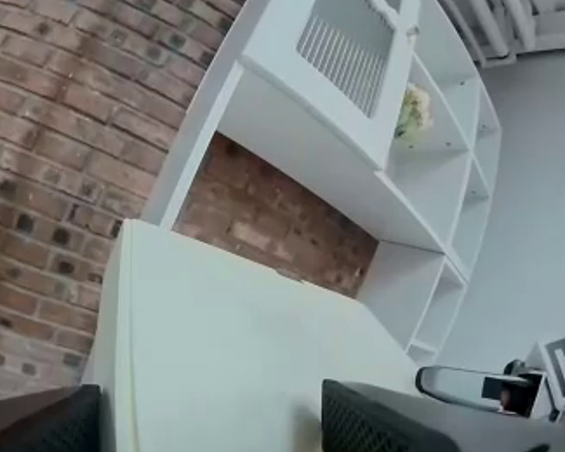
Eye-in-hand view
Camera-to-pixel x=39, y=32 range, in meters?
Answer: Roughly 0.350 m.
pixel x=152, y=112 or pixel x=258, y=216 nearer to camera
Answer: Pixel x=152, y=112.
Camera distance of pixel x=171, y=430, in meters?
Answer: Roughly 0.058 m.
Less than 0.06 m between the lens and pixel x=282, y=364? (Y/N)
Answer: N.
